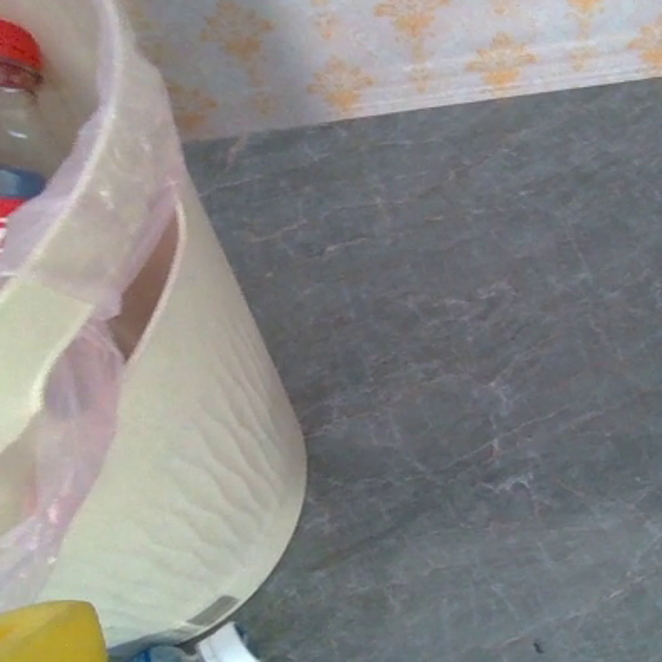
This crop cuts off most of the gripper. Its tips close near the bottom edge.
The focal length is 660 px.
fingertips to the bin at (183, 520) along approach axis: 0.159 m.
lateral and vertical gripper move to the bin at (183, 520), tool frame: 0.105 m to the left, 0.101 m down.
